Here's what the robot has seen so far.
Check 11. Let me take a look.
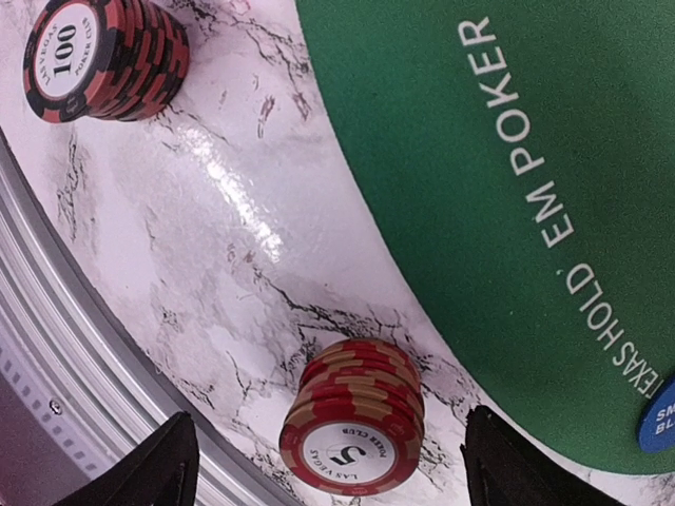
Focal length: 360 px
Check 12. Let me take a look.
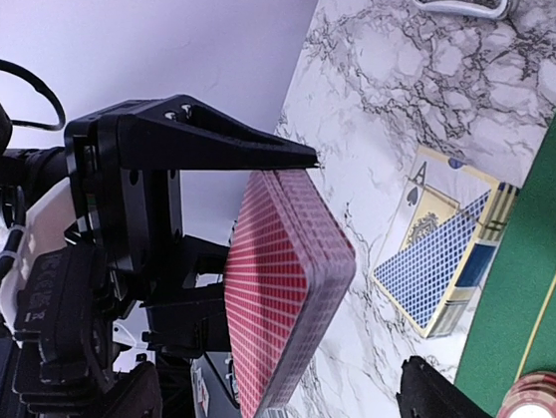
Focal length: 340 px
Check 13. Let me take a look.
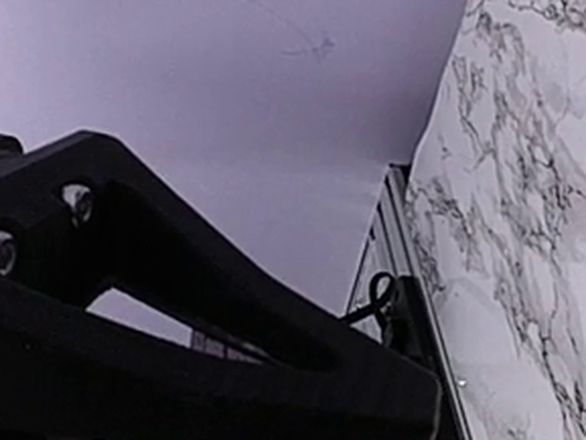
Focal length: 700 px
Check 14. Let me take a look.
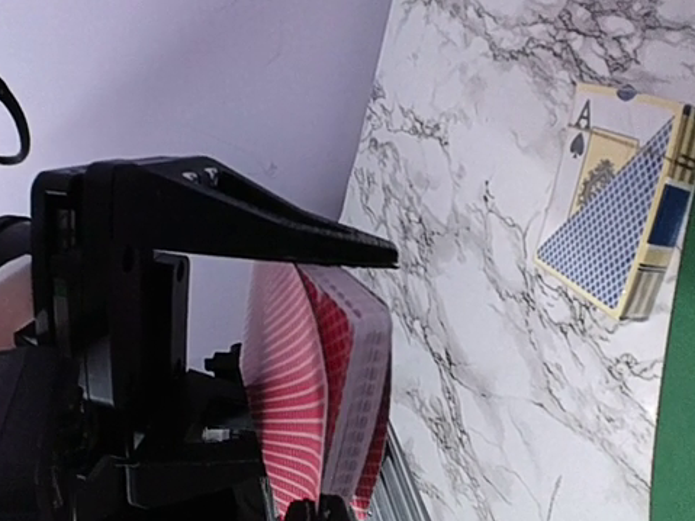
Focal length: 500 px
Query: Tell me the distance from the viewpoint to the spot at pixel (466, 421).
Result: Somewhere near 31.3 centimeters.
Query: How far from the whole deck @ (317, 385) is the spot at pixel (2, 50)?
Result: Estimated: 54.4 centimeters.
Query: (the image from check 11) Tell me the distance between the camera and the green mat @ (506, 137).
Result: Close to 9.1 centimeters.
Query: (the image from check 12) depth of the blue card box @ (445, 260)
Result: 16.1 centimeters from the camera.
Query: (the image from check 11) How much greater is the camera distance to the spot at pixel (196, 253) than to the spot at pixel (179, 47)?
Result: It's 2.6 centimeters deeper.
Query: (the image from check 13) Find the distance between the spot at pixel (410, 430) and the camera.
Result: Somewhere near 8.8 centimeters.
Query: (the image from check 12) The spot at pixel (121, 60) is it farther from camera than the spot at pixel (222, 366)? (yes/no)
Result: no
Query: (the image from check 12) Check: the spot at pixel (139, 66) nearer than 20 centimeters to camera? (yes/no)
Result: no
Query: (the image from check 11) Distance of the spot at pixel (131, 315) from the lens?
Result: 12.9 centimeters.
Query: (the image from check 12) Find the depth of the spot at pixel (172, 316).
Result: Close to 15.8 centimeters.
